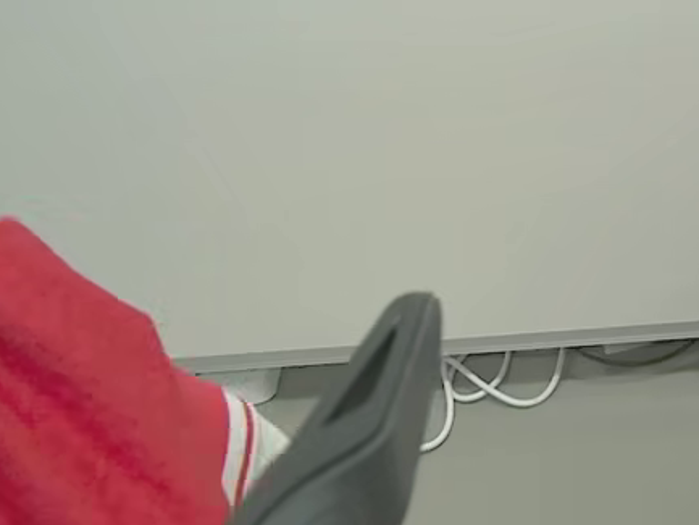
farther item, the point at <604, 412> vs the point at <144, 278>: the point at <144, 278>
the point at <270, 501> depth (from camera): 0.081 m
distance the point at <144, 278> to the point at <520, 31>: 0.468 m
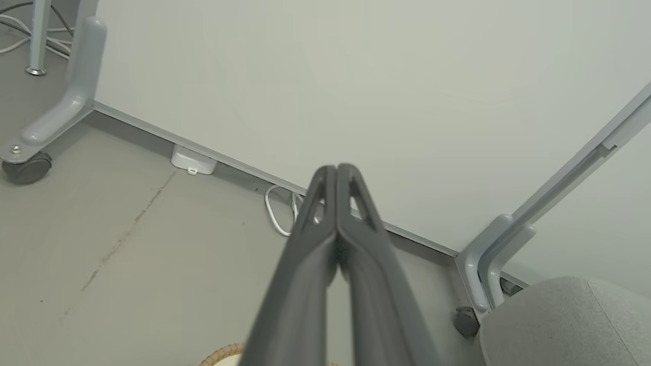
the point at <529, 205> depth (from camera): 0.850 m
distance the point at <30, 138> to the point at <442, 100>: 0.732 m
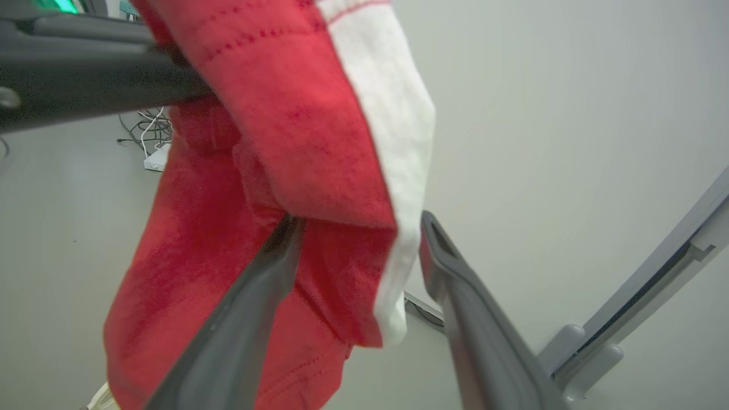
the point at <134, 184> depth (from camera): 0.959 m
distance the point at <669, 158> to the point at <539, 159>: 0.187 m
